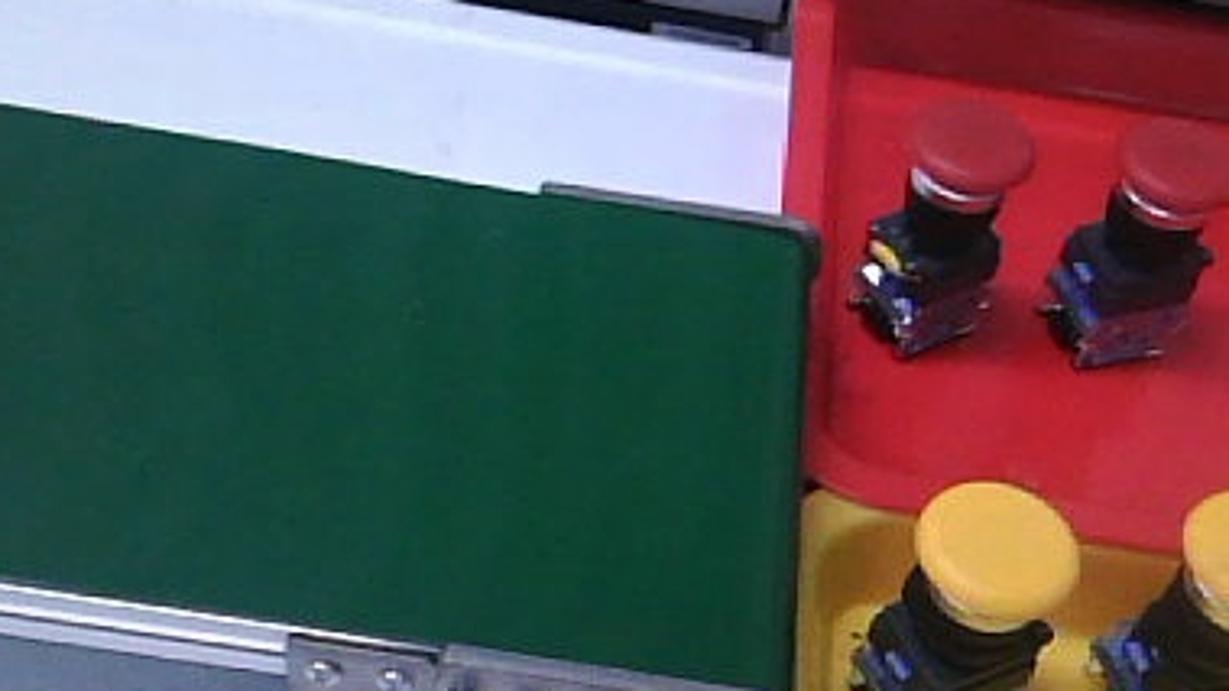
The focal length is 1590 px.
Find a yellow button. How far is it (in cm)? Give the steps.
Location: (997, 546)
Endpoints: (964, 485), (1030, 619)
Span in pixels = √((1030 - 964)² + (619 - 485)²) = 149 px
True span ≈ 3.6 cm
Distance from the camera = focal length · true span / span in pixels = 1590 · 3.6 / 149 = 38.4 cm
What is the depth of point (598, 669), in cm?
34.2
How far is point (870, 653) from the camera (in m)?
0.404
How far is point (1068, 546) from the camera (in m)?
0.366
